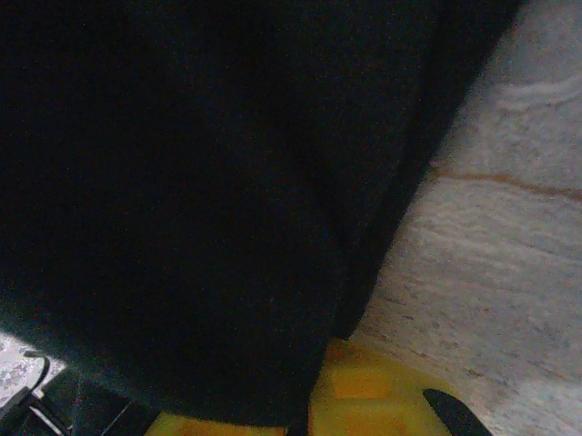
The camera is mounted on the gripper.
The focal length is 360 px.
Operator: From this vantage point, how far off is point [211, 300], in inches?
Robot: That's 2.4 in.
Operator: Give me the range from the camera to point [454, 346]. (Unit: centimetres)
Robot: It's 6.7 cm away.
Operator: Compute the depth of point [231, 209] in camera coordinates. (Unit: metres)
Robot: Its depth is about 0.062 m.
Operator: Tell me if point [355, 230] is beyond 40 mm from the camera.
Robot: Yes.
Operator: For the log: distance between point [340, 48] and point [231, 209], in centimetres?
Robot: It's about 3.1 cm.
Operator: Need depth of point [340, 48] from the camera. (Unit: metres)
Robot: Point [340, 48] sits about 0.048 m away.
